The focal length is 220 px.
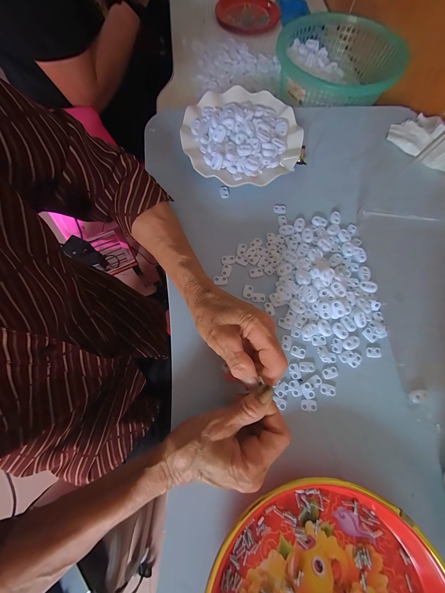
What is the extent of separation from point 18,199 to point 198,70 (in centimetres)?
60.6

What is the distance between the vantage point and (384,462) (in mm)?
234

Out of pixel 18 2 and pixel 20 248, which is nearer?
pixel 20 248

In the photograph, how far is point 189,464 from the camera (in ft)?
0.544

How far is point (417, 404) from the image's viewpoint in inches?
9.99

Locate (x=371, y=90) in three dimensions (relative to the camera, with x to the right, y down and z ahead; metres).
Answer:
(0.251, -0.344, 0.409)

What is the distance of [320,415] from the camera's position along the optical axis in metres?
0.248

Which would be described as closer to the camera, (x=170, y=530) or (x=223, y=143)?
(x=170, y=530)

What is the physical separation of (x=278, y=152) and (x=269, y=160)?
0.027 metres

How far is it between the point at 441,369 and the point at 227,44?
823mm

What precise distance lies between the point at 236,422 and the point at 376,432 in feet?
0.590

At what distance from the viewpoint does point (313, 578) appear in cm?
18.8

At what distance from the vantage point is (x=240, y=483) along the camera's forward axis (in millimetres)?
160

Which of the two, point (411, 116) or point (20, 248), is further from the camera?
point (411, 116)

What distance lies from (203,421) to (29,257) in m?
0.233

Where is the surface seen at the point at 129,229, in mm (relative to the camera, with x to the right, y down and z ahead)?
(-120, -82, 283)

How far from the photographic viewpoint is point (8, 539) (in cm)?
16.4

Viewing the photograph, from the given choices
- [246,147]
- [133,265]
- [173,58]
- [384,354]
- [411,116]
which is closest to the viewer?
[384,354]

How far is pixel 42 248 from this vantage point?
0.229 meters

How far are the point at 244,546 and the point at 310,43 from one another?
0.855 meters

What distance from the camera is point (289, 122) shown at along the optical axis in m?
0.375

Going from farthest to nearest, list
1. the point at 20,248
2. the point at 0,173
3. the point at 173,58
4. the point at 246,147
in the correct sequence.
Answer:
the point at 173,58
the point at 246,147
the point at 20,248
the point at 0,173

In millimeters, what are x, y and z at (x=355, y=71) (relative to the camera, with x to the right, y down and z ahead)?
(298, -501, 547)
